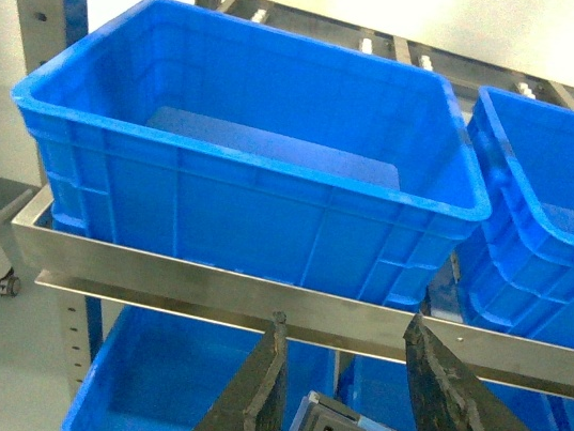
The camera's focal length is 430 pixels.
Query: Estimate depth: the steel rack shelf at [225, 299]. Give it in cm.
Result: 46.9cm.
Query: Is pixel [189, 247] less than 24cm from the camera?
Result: No.
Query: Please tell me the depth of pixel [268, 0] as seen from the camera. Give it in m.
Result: 1.133m.
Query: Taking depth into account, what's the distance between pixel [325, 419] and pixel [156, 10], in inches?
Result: 22.4in.
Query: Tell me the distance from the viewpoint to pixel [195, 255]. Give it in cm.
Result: 44.4cm.
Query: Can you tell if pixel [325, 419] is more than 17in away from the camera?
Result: No.
